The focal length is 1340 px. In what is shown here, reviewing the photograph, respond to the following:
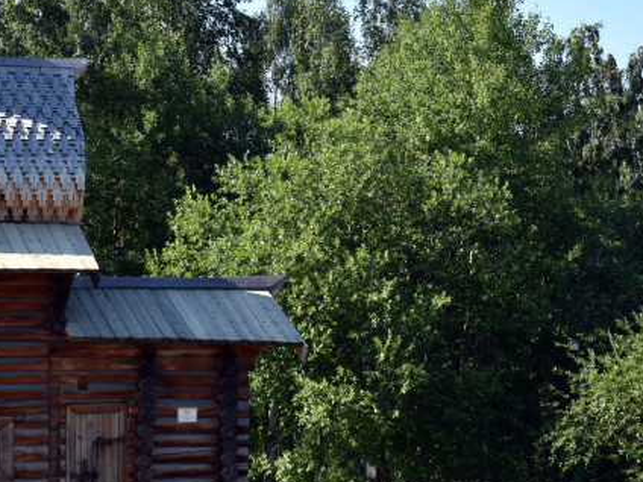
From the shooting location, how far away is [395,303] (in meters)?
28.3

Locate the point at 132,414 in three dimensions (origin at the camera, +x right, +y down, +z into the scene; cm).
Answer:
(-296, 272, 2113)

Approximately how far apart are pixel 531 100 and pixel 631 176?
554 inches

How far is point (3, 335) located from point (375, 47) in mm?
33808

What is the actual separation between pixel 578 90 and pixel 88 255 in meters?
26.6

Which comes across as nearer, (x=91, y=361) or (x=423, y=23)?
(x=91, y=361)

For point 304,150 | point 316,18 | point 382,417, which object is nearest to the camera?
point 382,417

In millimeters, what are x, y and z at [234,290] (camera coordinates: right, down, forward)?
(-1478, 834, 22773)

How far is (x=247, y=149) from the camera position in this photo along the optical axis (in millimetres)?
42701

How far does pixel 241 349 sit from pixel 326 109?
57.4 ft

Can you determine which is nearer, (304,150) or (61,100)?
(61,100)

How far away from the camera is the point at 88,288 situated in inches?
869

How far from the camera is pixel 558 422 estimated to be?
30.7 meters

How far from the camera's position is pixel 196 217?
31842 mm

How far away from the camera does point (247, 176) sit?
3211 centimetres

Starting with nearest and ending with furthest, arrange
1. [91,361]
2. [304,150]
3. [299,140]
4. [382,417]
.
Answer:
[91,361]
[382,417]
[304,150]
[299,140]

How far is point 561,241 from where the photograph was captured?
35.4 metres

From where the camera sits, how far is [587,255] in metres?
35.7

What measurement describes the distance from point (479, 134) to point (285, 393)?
921 cm

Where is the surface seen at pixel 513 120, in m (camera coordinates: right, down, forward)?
(5.03, -3.16, 35.06)

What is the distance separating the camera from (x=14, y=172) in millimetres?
21350

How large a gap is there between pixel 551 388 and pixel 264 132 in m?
15.3
